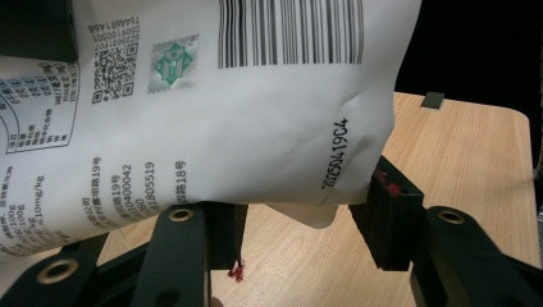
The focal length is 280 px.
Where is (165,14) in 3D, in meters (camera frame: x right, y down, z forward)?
(-0.023, -0.031, 0.061)

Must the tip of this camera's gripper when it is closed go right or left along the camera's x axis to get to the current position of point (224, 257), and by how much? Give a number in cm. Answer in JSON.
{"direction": "left", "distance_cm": 2.2}

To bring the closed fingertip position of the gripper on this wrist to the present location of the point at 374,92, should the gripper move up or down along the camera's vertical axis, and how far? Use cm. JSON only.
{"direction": "up", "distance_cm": 2.1}

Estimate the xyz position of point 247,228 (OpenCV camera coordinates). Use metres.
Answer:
(-0.018, 0.057, 0.212)

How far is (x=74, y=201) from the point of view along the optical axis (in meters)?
0.06

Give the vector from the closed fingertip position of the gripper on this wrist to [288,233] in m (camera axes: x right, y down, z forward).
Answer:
(0.003, 0.051, 0.091)

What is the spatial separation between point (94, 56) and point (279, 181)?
5.2cm

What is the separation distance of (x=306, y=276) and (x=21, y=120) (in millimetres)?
161

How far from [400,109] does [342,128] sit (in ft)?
1.03

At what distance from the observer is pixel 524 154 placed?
0.25 meters

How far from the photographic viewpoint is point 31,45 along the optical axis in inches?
2.41

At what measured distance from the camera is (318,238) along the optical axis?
19.8 cm

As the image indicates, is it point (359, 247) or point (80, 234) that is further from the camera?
point (359, 247)

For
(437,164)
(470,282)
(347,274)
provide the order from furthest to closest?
(437,164) > (347,274) > (470,282)

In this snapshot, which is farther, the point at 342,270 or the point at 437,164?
the point at 437,164

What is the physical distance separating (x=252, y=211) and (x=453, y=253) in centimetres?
18.1

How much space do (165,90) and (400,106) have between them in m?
0.34

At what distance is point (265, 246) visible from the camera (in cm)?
19.7

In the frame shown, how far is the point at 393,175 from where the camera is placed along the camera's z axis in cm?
7.7

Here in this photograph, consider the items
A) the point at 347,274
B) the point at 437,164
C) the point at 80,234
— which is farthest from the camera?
the point at 437,164

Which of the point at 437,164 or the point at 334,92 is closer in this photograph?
the point at 334,92

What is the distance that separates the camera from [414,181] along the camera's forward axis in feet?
0.77

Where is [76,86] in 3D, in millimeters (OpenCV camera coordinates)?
(-46, -16, 65)

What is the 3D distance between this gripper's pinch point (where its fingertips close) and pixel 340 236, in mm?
106

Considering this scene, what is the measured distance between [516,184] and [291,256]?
19.2cm

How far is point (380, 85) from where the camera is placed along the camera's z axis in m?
0.06

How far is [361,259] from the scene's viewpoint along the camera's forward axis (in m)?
0.18
